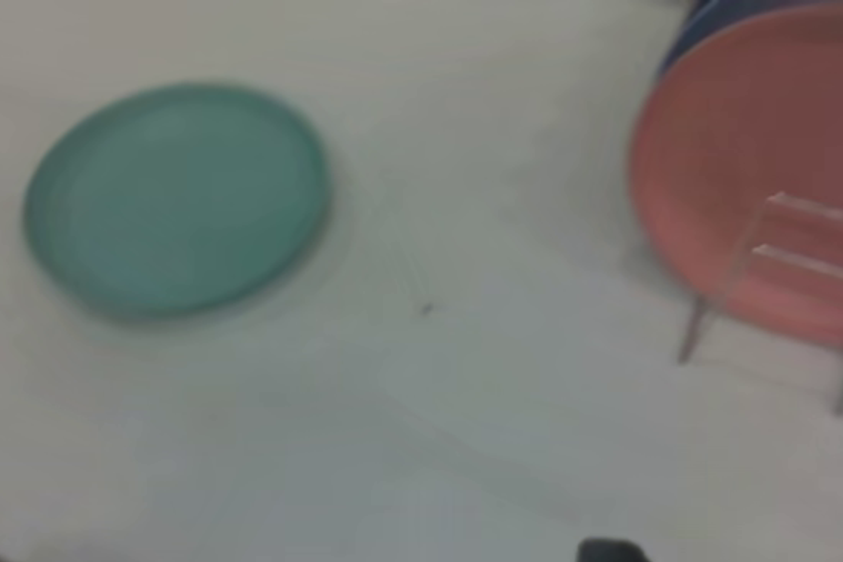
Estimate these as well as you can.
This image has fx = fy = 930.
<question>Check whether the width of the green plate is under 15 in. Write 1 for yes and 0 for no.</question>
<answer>1</answer>
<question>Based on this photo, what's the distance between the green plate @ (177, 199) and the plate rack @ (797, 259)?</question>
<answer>15.4 in</answer>
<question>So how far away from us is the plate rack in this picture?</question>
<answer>20.4 in</answer>
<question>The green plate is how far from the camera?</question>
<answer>25.2 in</answer>
